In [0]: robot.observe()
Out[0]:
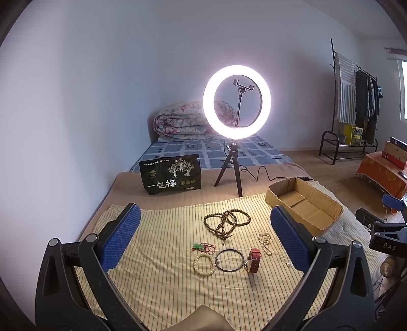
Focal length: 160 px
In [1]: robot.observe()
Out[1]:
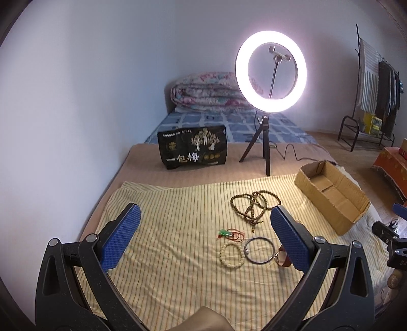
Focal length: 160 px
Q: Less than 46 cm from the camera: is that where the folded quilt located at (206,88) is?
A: no
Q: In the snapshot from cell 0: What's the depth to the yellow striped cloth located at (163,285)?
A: ~26.0 cm
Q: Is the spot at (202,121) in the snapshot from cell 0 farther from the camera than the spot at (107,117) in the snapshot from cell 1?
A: yes
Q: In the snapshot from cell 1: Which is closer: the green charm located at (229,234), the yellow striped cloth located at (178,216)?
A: the green charm
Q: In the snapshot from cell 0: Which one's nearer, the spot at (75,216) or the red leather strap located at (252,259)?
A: the red leather strap located at (252,259)
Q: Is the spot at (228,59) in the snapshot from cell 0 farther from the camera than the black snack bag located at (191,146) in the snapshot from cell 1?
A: yes
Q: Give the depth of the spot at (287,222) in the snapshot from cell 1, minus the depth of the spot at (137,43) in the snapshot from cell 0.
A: -71.8 cm
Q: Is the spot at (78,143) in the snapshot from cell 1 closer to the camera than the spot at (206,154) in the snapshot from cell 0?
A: yes
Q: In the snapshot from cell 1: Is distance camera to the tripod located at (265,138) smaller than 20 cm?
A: no
